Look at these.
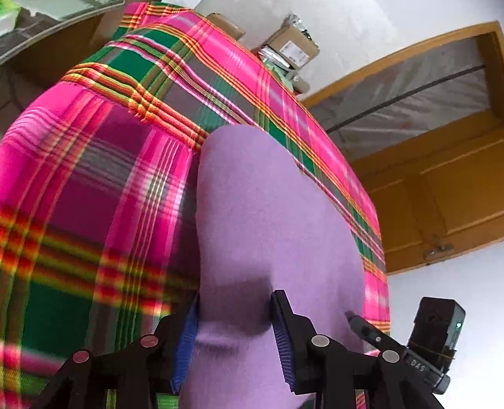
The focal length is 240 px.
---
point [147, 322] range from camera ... 4 inches
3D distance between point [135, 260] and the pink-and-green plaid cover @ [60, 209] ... 2 inches
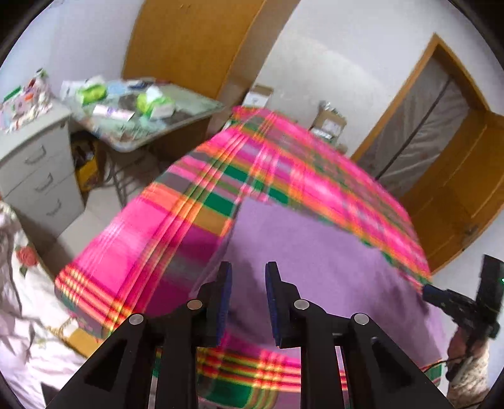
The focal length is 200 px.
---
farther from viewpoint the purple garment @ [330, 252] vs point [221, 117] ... Point [221, 117]
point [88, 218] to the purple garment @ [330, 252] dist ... 44 inches
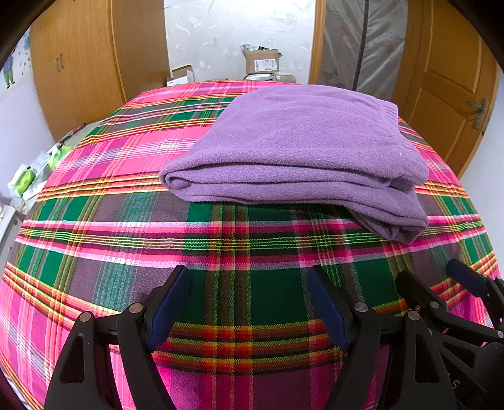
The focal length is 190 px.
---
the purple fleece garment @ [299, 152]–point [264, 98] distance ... 5 inches
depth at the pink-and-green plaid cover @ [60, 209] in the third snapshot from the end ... 4 inches
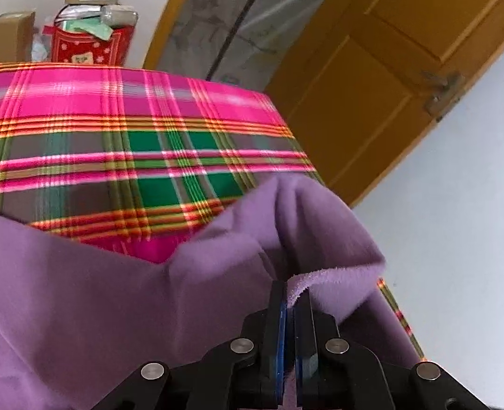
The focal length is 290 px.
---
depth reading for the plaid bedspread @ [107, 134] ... 11 inches
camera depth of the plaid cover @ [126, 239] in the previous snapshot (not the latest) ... 5 inches
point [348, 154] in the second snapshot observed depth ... 55 inches
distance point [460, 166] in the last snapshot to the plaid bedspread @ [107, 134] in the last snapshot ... 47 inches
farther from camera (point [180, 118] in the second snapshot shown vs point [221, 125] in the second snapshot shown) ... Point [221, 125] in the second snapshot shown
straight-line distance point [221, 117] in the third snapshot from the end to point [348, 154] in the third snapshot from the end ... 40 inches
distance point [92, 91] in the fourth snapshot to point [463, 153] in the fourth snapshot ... 48 inches
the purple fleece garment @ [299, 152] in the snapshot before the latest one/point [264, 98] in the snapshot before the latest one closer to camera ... The purple fleece garment @ [299, 152] in the snapshot before the latest one
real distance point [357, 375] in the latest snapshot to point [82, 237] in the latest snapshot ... 9 inches
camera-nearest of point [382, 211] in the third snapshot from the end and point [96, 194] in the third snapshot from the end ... Point [382, 211] in the third snapshot from the end
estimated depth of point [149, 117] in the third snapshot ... 11 inches
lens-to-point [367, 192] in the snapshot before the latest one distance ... 4 inches
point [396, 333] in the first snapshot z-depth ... 43 inches
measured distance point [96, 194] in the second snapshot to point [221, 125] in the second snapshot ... 38 inches
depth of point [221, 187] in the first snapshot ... 5 inches
